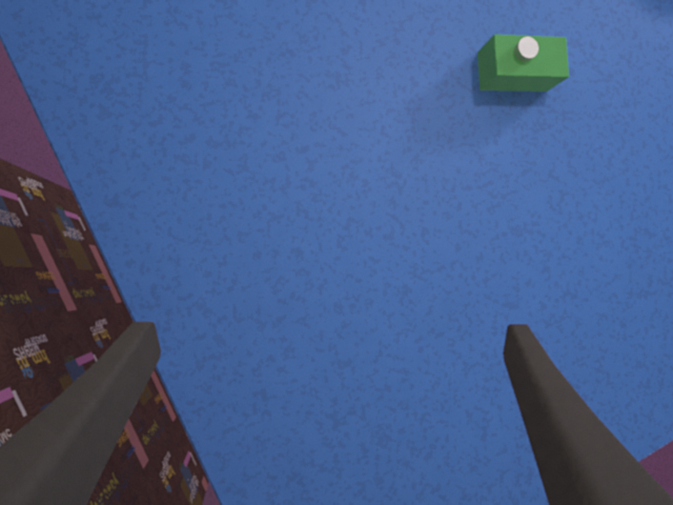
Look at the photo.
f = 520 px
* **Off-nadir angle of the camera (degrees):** 8 deg
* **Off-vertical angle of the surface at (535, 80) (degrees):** 2 deg
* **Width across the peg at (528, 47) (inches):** 0.7 inches
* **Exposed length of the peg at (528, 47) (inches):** 0.3 inches
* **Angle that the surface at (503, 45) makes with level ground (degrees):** 0 deg
